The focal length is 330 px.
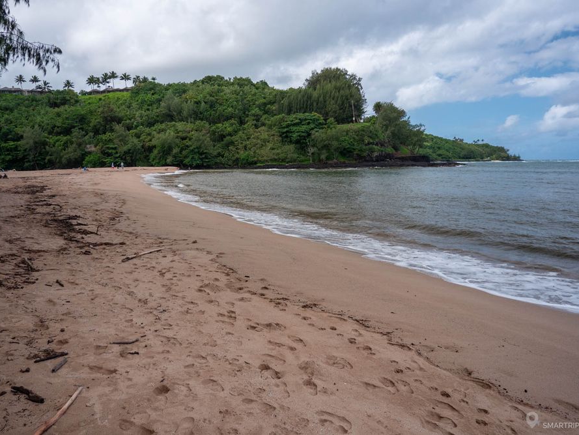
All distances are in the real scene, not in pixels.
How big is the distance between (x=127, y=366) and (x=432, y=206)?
17.0 metres

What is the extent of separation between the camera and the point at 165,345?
3.14 m

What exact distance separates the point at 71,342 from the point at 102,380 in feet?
2.53

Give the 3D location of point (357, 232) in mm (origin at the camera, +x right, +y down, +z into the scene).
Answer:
(2316, 512, 11350)

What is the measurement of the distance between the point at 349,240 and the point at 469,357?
6461 mm

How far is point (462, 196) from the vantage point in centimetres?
2197

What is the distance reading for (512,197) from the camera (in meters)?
20.8

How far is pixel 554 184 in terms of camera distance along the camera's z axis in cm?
3061

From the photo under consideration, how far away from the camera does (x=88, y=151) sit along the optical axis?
70.6 m

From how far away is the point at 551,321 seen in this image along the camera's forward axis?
4.73 m

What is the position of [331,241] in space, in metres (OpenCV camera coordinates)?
(1.24, 0.71, 9.72)

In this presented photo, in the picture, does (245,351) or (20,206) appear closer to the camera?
(245,351)

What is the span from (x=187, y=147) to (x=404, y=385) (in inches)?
3131

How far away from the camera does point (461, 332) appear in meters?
4.21

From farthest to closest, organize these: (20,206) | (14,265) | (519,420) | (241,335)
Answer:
1. (20,206)
2. (14,265)
3. (241,335)
4. (519,420)

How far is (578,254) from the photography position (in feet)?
28.2

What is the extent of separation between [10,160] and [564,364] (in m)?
86.2

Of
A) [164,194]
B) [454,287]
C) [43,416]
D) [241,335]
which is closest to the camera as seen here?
[43,416]

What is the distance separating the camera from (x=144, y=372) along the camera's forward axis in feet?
8.77

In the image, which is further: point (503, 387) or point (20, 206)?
point (20, 206)

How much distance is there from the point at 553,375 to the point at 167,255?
6055 millimetres

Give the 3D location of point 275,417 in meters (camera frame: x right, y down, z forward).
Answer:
(-0.10, 1.44, 2.36)

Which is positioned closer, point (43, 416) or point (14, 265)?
point (43, 416)
